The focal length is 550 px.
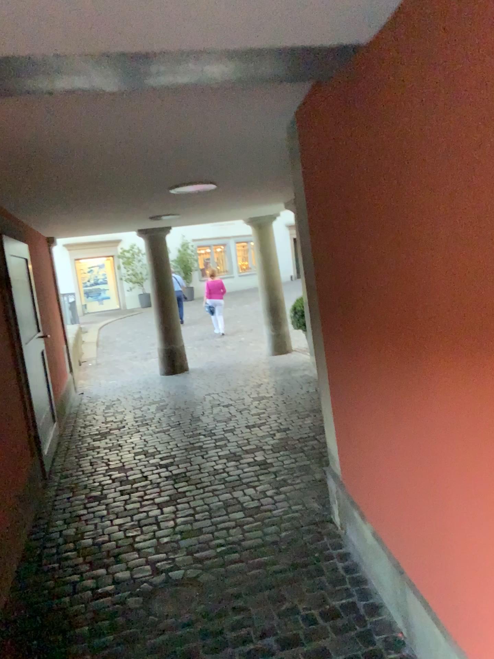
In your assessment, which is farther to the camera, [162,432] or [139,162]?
[162,432]

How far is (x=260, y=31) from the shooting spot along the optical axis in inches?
54.6

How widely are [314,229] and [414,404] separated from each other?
42.4 inches

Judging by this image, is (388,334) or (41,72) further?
(388,334)

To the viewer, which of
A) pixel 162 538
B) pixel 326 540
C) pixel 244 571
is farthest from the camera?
pixel 162 538

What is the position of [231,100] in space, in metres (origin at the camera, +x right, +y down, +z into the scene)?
(-0.06, -0.88, 2.16)

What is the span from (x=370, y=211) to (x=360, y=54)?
1.48 ft

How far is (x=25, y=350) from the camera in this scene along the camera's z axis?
4.17 metres

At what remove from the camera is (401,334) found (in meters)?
1.61

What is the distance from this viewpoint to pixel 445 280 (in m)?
1.28

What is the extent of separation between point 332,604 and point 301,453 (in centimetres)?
182

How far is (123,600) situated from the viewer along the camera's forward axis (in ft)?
7.90

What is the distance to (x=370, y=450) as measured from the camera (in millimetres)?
2084

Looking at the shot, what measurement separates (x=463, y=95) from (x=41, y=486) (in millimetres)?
3716

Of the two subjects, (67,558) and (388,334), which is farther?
(67,558)

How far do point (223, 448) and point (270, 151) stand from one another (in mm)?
2304

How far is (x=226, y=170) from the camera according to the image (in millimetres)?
3783

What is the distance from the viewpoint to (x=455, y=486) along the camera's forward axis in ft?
4.61

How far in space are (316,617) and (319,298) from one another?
1332mm

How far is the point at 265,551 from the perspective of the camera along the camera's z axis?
2660 millimetres

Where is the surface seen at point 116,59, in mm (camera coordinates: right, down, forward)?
(-354, -715, 1483)

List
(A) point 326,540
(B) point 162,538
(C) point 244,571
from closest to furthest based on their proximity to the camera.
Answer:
(C) point 244,571 < (A) point 326,540 < (B) point 162,538

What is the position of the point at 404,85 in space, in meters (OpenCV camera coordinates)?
(0.39, -0.59, 1.35)
